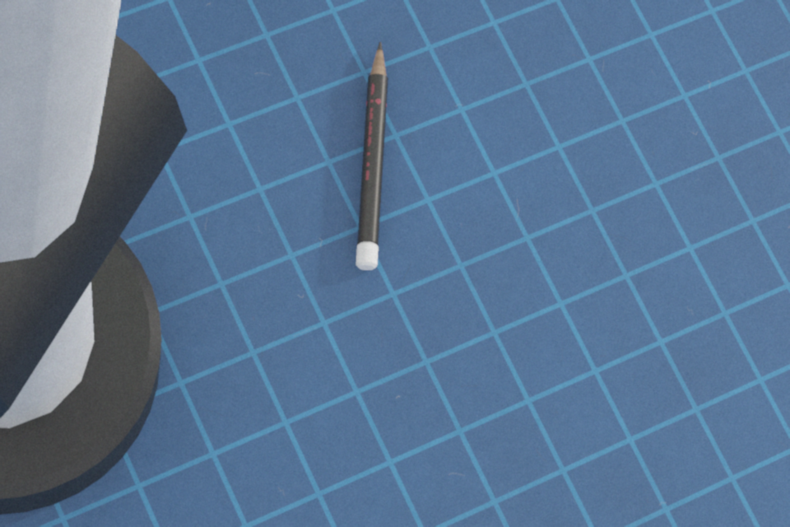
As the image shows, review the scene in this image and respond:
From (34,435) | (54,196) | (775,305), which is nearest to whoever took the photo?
(54,196)

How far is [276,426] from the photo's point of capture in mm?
690

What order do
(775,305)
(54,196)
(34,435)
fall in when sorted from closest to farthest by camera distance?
(54,196)
(34,435)
(775,305)

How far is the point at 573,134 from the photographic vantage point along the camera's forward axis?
2.441 ft

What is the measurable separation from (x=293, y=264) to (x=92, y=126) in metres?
0.277

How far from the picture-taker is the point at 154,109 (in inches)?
20.02

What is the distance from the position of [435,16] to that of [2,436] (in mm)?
246

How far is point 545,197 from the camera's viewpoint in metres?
0.734

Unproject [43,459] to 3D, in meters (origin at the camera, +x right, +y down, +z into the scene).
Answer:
(-0.120, 0.067, 0.639)

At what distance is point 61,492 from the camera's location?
0.653 meters

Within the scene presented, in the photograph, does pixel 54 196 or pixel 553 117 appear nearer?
pixel 54 196

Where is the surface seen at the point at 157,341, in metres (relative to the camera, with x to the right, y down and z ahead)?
(-0.084, 0.027, 0.660)

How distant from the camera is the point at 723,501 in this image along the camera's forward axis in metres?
0.704

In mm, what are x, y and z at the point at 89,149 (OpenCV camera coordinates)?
(-74, -28, 454)

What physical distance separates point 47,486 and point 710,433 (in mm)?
250

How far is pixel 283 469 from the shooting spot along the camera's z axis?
2.246 feet

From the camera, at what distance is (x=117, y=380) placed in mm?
651

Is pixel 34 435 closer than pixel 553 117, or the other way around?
pixel 34 435

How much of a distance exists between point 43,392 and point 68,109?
23.6cm

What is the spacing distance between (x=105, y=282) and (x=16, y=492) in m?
0.080

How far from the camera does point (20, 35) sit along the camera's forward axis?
342mm

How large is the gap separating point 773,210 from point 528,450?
5.65 inches

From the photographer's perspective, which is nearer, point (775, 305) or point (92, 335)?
point (92, 335)
